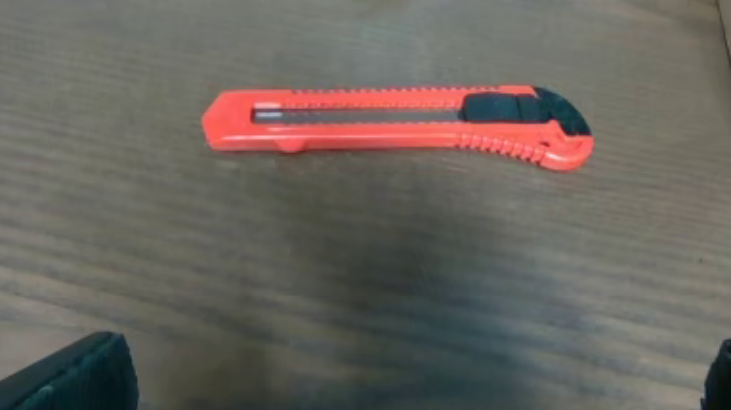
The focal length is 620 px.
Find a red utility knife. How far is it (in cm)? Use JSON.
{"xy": [520, 123], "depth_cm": 24.0}
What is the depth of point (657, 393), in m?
0.201
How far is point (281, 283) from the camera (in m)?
0.203
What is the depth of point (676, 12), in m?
0.309
